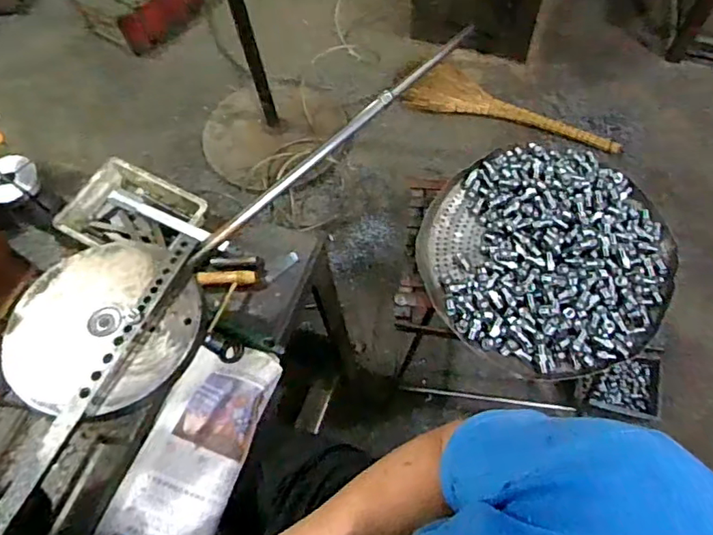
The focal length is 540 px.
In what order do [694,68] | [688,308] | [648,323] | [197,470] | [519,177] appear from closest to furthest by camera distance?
[197,470], [648,323], [519,177], [688,308], [694,68]

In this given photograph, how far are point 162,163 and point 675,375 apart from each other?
1.694m

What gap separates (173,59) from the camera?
6.746 feet

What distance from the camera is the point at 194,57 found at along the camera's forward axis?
2039 mm

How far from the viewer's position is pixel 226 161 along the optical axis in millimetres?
1778

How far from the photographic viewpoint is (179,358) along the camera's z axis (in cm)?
61.3

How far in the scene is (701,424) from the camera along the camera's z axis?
1.330 m

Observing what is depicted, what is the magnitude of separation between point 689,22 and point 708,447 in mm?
1588

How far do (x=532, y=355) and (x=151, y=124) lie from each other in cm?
168.1

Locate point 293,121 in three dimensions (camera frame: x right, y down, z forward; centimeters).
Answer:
(-20.1, -47.8, 177.6)

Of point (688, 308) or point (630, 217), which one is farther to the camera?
point (688, 308)

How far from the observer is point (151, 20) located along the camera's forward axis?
80.24 inches

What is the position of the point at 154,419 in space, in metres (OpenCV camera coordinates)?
(-0.231, 0.174, 0.693)

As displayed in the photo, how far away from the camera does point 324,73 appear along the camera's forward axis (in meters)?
1.938

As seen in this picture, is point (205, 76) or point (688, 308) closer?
point (688, 308)

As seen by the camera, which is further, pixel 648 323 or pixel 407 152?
pixel 407 152

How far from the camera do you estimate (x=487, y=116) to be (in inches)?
72.39

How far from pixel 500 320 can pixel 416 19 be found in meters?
1.555

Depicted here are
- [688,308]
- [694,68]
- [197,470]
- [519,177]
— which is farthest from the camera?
[694,68]

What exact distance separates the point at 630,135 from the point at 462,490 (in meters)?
1.717

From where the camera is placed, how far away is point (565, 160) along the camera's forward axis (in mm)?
862

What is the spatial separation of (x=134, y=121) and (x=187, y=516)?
1651 millimetres

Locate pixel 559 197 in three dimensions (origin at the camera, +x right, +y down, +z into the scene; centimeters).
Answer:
(32.8, -11.3, 83.2)
